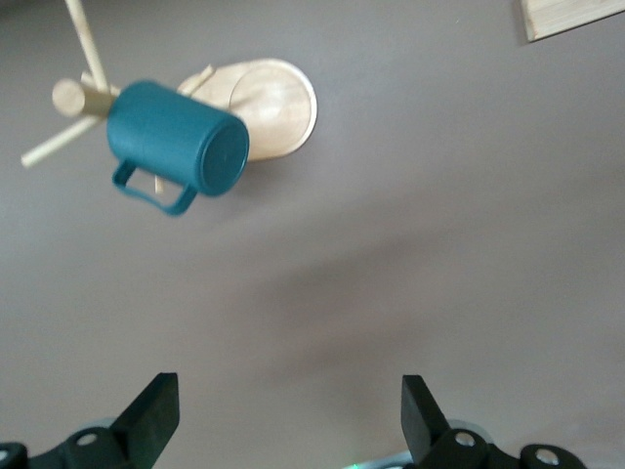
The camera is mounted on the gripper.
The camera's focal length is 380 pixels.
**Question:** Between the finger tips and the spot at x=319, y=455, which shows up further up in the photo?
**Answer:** In the photo, the finger tips appear further up.

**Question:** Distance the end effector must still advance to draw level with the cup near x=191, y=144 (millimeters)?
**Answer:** 165 millimeters forward.

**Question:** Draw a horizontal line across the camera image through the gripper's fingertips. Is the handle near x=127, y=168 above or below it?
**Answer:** In the camera image, the handle near x=127, y=168 is above the gripper's fingertips.

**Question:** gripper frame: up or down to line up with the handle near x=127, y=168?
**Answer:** To aim directly at the handle near x=127, y=168, the end effector must shift, in its own frame, up.

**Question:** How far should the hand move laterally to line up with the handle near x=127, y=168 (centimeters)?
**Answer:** 16.7 centimeters left to line up with the handle near x=127, y=168.

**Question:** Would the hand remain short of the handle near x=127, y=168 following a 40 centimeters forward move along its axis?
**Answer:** No

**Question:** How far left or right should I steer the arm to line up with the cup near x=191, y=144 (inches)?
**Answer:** Approximately 3.7 inches left.

